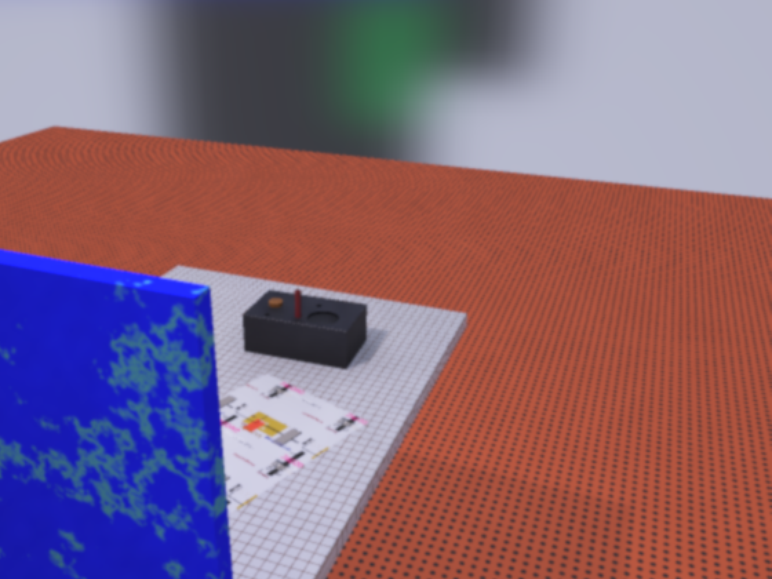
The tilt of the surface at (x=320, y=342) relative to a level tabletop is 90°.
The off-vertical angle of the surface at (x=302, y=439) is 90°.
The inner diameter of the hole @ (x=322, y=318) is 0.053 m.
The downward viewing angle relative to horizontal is 24°.
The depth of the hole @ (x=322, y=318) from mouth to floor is 0.005 m.
